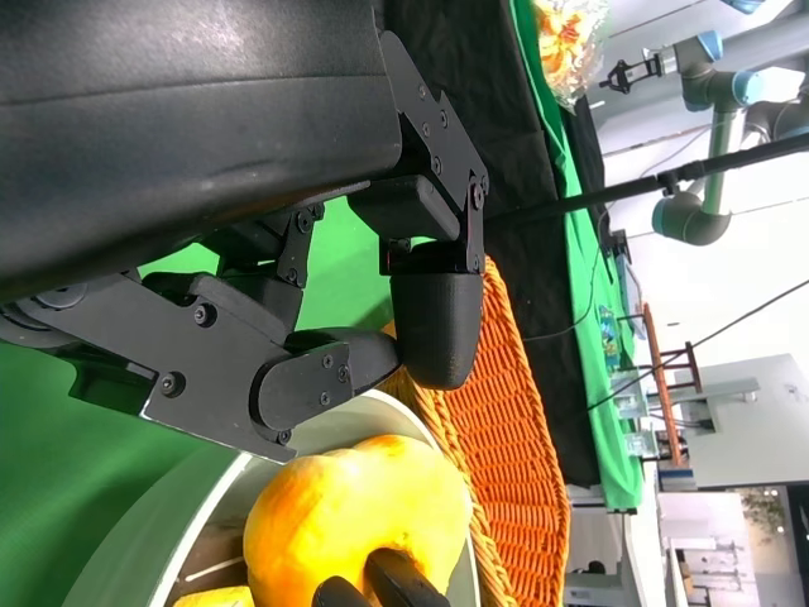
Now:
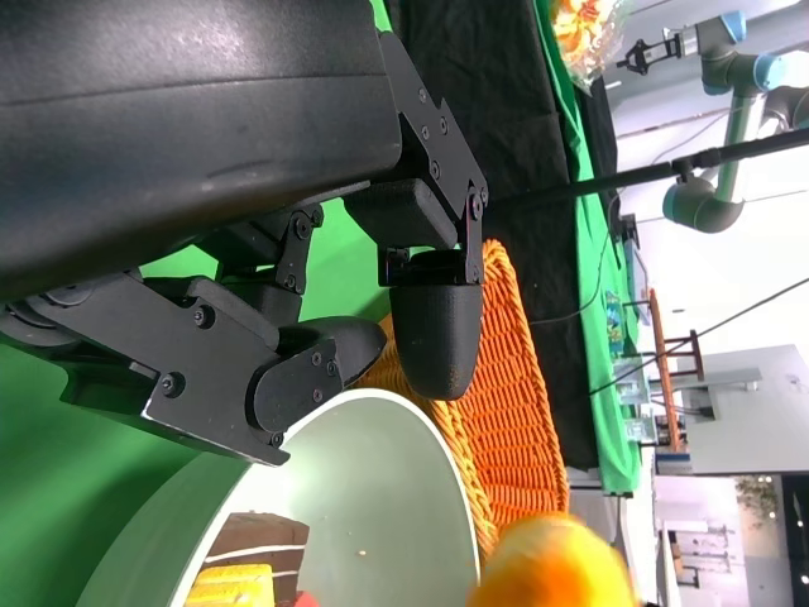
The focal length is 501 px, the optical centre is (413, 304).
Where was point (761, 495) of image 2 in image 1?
[768, 509]
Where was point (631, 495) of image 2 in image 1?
[635, 511]
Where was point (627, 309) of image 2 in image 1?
[622, 323]
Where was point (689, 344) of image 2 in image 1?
[685, 356]
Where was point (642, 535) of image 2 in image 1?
[649, 554]
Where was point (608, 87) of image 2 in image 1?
[592, 107]
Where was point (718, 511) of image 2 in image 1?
[725, 527]
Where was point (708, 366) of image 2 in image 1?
[705, 377]
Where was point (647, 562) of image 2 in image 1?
[656, 581]
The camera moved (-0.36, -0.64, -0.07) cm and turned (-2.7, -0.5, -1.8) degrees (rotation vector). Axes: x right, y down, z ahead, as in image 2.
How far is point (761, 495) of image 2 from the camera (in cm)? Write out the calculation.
Match in image 1: (768, 509)
Lens distortion: small
Without the rotation = (768, 509) rotated by (2.7, 0.5, 1.8) degrees = (762, 494)
Shift in x = 762 - 761 = 1 px, too small to triangulate
Estimated depth ~ 650.8 cm
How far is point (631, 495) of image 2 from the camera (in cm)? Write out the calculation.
Match in image 1: (635, 511)
Lens distortion: small
Without the rotation = (635, 511) rotated by (2.7, 0.5, 1.8) degrees = (630, 491)
Shift in y = 491 - 495 = -4 px, too small to triangulate
Estimated depth ~ 104.4 cm
